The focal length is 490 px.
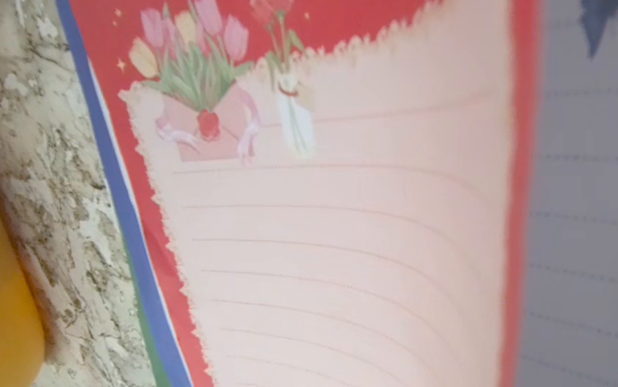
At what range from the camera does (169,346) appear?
0.20m

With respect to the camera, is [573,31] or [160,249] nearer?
[573,31]

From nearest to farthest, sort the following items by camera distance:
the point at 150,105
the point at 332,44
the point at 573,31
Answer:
the point at 573,31, the point at 332,44, the point at 150,105

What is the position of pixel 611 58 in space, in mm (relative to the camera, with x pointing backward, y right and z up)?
(-73, 47, 21)

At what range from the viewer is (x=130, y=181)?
0.18 m

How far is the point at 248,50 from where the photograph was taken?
12.6 cm

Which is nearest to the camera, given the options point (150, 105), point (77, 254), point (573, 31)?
point (573, 31)

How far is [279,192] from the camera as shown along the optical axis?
13.2cm

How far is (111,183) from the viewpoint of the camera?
187 mm

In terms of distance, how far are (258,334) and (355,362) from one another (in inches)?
1.47

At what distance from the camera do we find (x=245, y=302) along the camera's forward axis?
0.15 meters

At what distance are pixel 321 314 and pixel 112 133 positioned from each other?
8.7 centimetres

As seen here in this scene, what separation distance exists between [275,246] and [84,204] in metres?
0.10

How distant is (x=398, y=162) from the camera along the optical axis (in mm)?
105

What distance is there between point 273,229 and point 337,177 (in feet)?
0.09

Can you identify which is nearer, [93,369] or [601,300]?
[601,300]

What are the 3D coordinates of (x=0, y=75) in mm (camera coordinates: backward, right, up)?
(-217, -102, 35)

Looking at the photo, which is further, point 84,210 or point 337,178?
point 84,210

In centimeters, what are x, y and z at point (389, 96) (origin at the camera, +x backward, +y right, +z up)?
(-10.2, 1.7, 1.8)

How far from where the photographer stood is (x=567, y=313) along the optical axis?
84mm

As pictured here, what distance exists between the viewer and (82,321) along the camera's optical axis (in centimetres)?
23.9

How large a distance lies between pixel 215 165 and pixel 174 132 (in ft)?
0.05

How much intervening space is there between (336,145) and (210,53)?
0.131 ft
